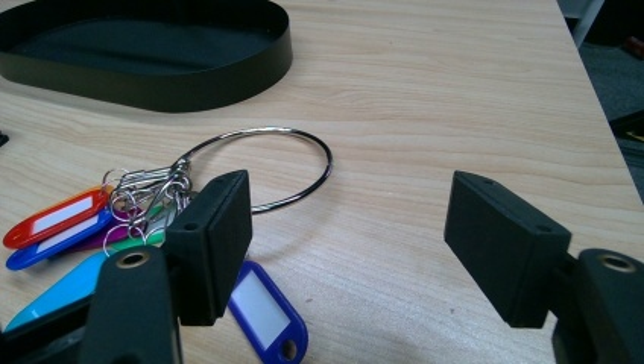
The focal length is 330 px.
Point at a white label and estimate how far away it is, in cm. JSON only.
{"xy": [260, 310], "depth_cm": 12.8}
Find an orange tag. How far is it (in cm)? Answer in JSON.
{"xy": [55, 219], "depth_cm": 16.2}
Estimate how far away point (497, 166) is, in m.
0.19
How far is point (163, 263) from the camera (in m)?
0.06
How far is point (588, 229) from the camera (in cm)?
15.6
